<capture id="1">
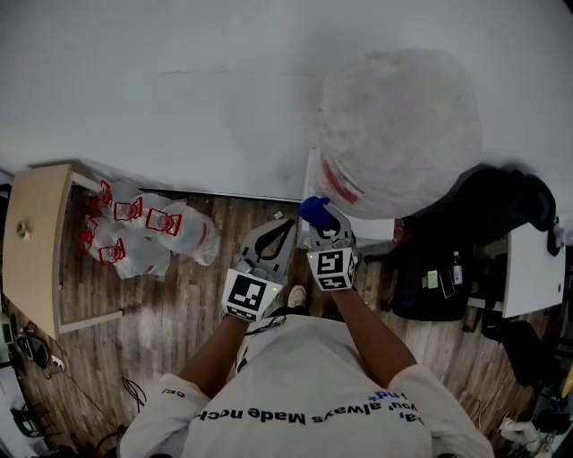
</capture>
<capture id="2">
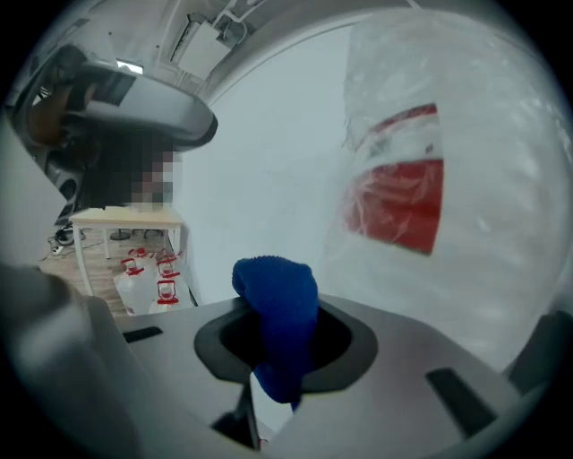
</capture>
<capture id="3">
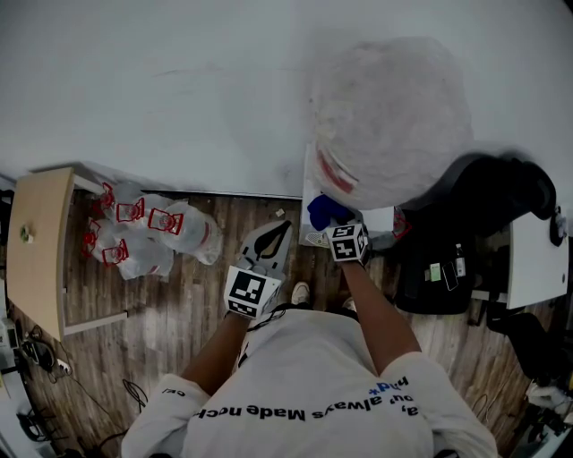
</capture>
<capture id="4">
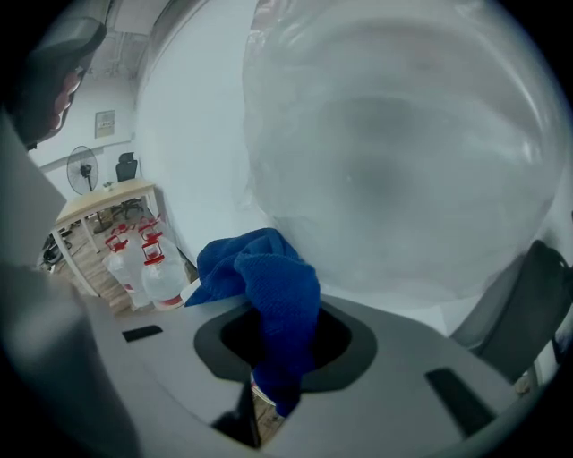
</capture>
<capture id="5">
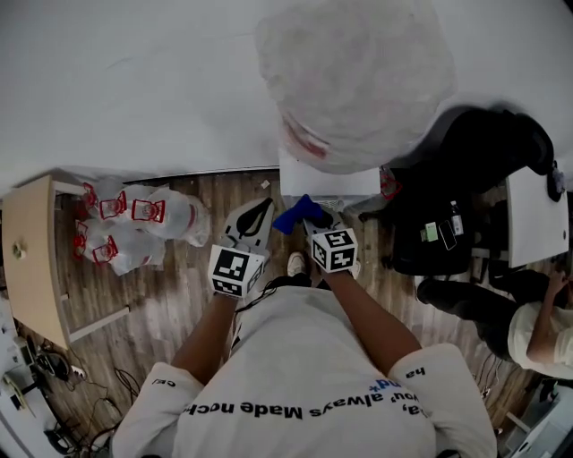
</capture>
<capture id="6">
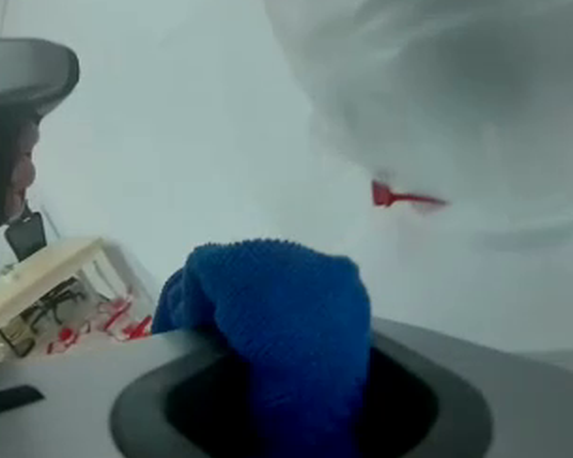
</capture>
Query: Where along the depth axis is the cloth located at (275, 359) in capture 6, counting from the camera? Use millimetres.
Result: Approximately 74 millimetres.
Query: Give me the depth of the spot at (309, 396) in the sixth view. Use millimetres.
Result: Approximately 73 millimetres.
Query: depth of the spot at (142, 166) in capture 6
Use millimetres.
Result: Approximately 704 millimetres.
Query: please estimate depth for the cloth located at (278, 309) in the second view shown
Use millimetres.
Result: Approximately 66 millimetres.
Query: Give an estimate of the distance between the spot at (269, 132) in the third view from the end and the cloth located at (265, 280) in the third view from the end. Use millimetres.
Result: Approximately 316 millimetres.
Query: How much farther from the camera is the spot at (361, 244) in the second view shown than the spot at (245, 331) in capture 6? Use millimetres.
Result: 181 millimetres.
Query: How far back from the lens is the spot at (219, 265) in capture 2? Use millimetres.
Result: Approximately 655 millimetres.
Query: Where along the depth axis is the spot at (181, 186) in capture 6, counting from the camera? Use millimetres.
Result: Approximately 641 millimetres.
